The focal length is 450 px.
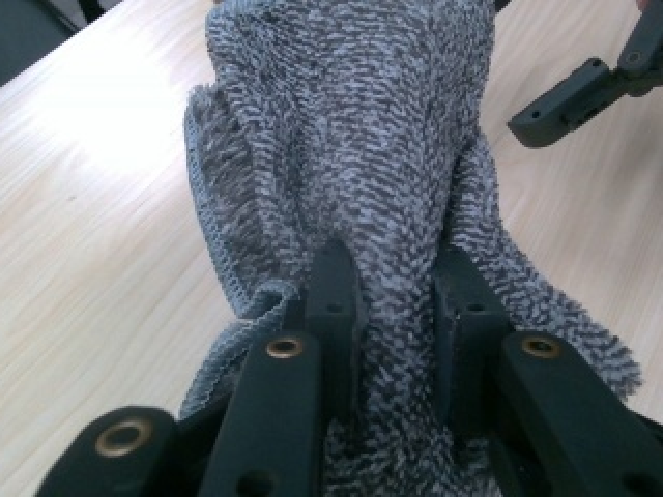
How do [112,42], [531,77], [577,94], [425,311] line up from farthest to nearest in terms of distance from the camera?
[112,42] → [531,77] → [577,94] → [425,311]

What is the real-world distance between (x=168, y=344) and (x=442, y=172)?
19.5cm

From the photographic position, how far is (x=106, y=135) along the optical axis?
313 millimetres

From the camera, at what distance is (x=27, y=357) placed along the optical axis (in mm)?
239

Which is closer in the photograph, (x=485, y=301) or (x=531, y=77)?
(x=485, y=301)

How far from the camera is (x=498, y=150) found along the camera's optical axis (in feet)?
0.935

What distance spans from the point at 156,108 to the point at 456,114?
0.281 m

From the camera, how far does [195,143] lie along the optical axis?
0.109m

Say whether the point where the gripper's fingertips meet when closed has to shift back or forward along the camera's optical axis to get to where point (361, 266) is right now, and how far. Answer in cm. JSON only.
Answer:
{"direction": "back", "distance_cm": 3.4}

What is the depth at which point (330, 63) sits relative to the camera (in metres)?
0.094

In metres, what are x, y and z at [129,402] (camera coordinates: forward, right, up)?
(0.224, -0.100, -0.076)

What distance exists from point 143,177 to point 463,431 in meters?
0.272

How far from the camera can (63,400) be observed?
0.227 m

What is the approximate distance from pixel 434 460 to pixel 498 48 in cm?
33.3

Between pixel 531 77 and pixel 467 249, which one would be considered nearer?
pixel 467 249

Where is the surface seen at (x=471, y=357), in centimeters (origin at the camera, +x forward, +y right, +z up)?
(6.9, 2.2, -1.7)

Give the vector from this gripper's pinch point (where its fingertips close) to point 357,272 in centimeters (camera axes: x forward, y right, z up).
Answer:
(-3.4, -0.8, 0.3)

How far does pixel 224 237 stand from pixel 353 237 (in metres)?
0.035

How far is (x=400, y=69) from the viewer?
88 mm

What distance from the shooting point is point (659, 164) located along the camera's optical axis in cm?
27.2

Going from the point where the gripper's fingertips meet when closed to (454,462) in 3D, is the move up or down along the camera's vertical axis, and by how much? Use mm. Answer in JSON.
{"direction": "down", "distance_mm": 31}

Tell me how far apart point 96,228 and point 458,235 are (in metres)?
0.250

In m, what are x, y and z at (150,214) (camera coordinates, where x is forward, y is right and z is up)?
(0.279, -0.111, 0.021)

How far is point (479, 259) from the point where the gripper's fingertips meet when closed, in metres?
0.029

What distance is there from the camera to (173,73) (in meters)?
0.339

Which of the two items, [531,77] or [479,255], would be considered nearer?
[479,255]

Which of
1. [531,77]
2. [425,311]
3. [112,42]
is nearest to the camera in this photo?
[425,311]
